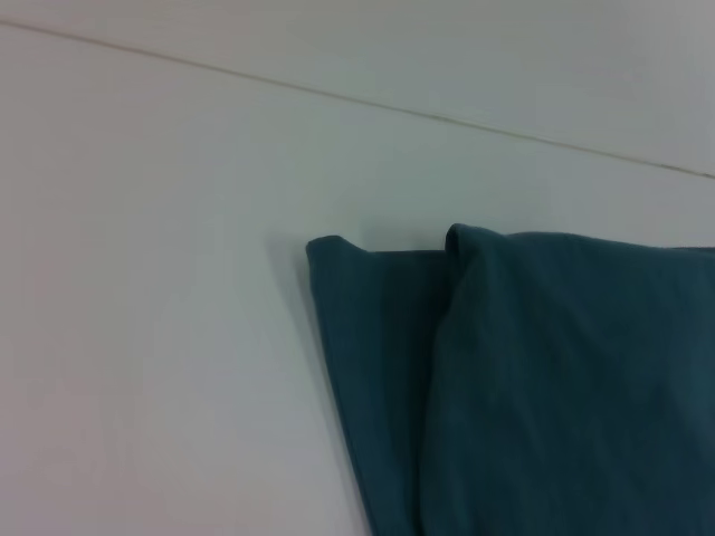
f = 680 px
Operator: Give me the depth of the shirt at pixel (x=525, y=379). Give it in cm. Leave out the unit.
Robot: 24.2
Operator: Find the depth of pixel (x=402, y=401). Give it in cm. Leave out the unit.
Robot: 22.7
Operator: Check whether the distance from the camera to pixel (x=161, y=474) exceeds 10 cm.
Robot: yes
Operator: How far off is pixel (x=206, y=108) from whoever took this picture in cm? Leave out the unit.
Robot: 27.5
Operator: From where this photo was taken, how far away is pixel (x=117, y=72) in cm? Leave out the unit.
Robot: 26.9
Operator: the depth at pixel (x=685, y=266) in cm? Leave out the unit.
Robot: 31.9
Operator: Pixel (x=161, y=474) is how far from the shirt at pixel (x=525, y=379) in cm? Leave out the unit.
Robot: 12.8
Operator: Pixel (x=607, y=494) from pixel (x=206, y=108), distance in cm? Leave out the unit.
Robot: 20.6
